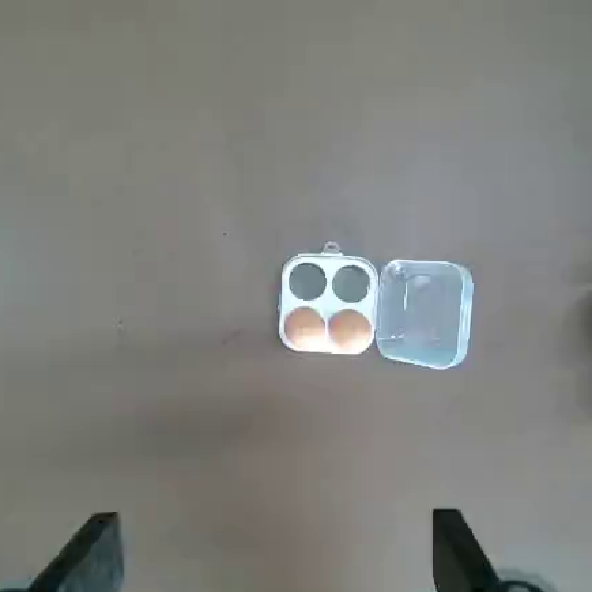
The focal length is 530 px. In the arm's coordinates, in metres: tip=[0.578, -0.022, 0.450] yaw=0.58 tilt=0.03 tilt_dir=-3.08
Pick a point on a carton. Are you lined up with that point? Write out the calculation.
Carton: pixel (373, 308)
Spot straight below the gripper: (313, 343)
Gap right in the picture ≈ 0.064 m
Gap up in the picture ≈ 0.035 m
Picture right, in the arm's axes = (cos(yaw), sin(yaw)) = (cos(0.58), sin(0.58)) = (0.836, 0.548)
Picture up, in the arm's axes = (-sin(yaw), cos(yaw)) = (-0.548, 0.836)
Move = gap right × picture right + gap up × picture up = 0.064 × (0.836, 0.548) + 0.035 × (-0.548, 0.836) = (0.034, 0.064) m
Target = tip + move = (0.578, -0.022) + (0.034, 0.064) = (0.612, 0.042) m
Length of the move = √(0.034² + 0.064²) = 0.072 m
Lined up (within 0.02 m)? 0.072 ≥ 0.02, so no
